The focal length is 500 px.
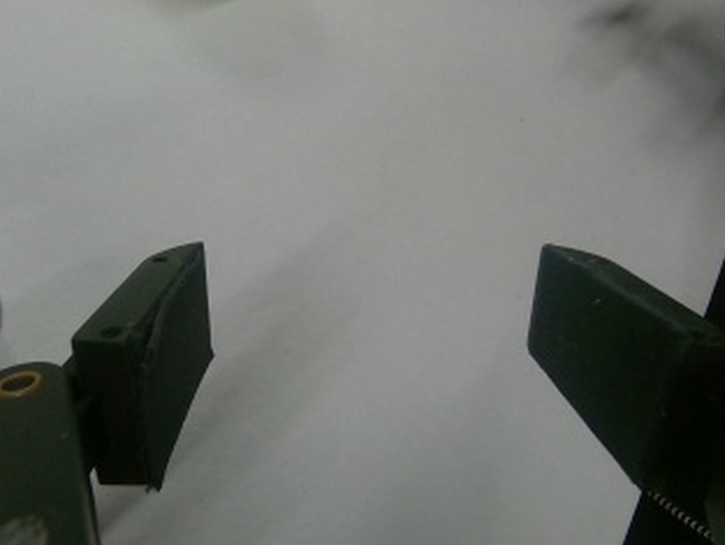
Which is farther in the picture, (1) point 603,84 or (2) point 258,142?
(1) point 603,84

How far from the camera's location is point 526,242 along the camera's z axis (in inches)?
8.19

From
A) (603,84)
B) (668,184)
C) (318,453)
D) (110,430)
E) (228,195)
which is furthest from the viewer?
(603,84)

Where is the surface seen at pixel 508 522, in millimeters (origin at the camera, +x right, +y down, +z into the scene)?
(43, 74, 152)

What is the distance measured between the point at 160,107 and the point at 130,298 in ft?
0.396

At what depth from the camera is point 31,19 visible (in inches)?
6.67

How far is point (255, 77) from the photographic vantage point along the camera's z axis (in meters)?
0.195

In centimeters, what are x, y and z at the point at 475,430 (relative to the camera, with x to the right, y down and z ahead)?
(3.5, 5.0, 16.2)

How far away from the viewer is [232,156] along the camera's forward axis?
6.88 inches

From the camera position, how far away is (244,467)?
0.132 m

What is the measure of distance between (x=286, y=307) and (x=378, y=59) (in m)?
0.131

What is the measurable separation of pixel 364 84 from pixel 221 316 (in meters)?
0.124

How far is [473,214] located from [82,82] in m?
0.152

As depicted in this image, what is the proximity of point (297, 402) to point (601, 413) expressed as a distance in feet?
0.274

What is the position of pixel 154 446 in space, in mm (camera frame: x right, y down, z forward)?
(-30, 25, 71)

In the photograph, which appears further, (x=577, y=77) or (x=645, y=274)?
(x=577, y=77)

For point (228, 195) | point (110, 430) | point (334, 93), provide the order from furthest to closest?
point (334, 93) → point (228, 195) → point (110, 430)

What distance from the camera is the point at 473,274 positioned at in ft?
0.625

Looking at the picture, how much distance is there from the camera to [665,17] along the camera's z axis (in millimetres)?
354

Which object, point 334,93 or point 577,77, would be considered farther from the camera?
point 577,77

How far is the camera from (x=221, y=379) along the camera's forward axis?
0.140 metres

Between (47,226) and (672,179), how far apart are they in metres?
0.281

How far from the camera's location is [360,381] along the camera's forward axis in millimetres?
155
